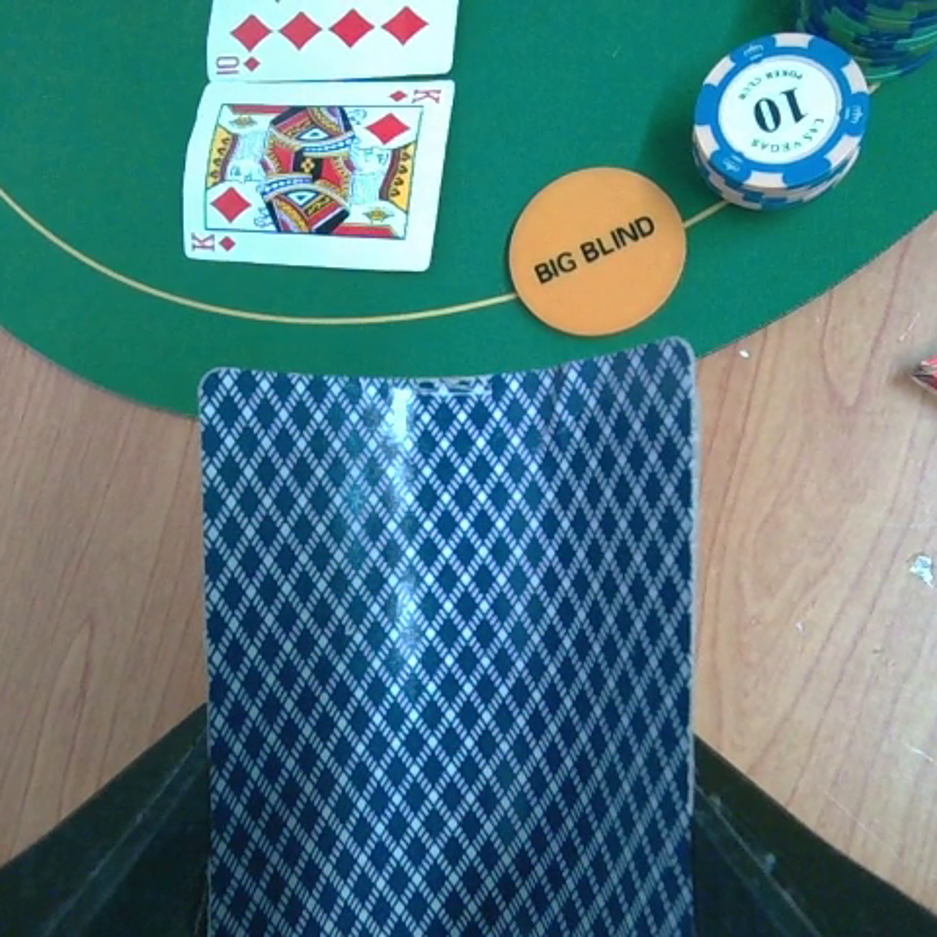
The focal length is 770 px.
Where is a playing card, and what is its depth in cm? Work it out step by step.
Position in the image: (307, 174)
Opposite edges: (314, 265), (319, 85)
Size in the image = sqrt((319 - 314)^2 + (265 - 85)^2) = 180 px
Real size: about 5.9 cm
Depth = focal length * real size / size in the image = 770 * 5.9 / 180 = 25.2 cm
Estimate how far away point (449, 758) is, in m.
0.083
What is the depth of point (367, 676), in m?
0.083
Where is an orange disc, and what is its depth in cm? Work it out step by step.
Position in the image: (598, 252)
Opposite edges: (510, 251), (684, 251)
Size in the image = 684 - 510 = 174 px
Real size: about 4.8 cm
Depth = focal length * real size / size in the image = 770 * 4.8 / 174 = 21.2 cm
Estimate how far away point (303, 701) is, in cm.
8.2
